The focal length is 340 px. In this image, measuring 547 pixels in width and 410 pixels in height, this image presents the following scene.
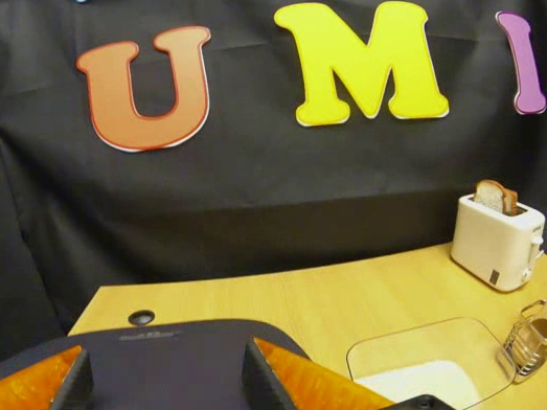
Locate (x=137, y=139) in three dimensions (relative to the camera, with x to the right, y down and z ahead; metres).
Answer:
(-0.286, -0.164, 0.658)

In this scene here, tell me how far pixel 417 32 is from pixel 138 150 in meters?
0.678

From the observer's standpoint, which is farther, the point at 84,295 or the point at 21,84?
the point at 84,295

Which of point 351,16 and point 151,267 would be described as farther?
point 151,267

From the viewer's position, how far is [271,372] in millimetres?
114

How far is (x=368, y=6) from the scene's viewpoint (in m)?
0.558

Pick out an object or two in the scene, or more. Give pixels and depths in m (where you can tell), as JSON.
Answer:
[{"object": "table", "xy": [338, 309], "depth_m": 0.580}, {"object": "toaster", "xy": [497, 243]}, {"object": "chopstick holder", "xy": [531, 341]}]

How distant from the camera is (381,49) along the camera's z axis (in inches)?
23.14

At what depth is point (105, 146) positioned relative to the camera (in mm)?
651

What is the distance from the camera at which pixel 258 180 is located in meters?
0.683

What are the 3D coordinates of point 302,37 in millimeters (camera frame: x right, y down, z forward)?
(85, -378, 596)

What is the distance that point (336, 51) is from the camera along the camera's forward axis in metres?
0.602

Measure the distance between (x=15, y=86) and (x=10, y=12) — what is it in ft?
0.919

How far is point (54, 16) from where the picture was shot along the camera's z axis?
0.586 meters

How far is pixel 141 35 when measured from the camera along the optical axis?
2.038 ft

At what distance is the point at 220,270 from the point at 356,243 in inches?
12.70

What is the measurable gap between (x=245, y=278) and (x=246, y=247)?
81 millimetres
